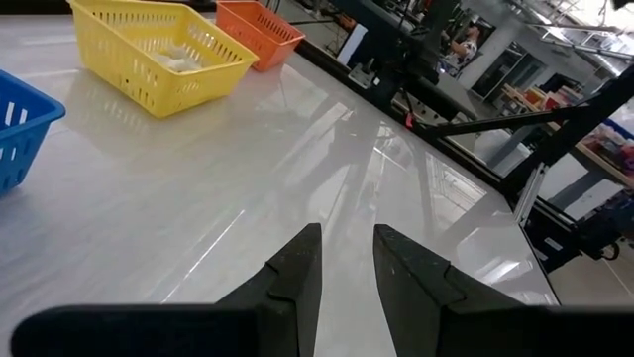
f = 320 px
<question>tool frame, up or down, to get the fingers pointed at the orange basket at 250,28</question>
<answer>up</answer>
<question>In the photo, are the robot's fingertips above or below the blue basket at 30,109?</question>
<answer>below</answer>
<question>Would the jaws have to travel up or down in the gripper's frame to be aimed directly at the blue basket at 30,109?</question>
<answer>up</answer>
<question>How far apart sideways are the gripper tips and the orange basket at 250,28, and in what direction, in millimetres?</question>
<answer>left 113 millimetres</answer>
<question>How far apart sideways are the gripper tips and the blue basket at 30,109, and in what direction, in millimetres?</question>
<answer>left 165 millimetres</answer>
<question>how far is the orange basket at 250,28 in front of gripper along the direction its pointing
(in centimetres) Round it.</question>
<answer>41 centimetres</answer>
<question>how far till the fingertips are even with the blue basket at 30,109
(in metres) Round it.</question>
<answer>0.08 metres</answer>
